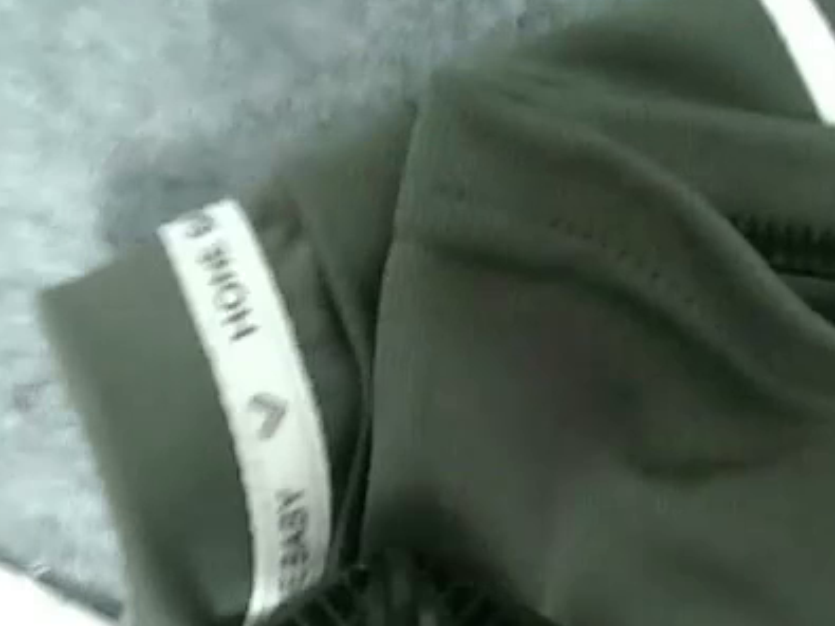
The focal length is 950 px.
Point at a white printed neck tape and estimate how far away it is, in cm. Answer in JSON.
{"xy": [252, 392], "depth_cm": 11.5}
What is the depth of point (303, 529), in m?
0.12
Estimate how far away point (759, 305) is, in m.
0.12
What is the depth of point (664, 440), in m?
0.13
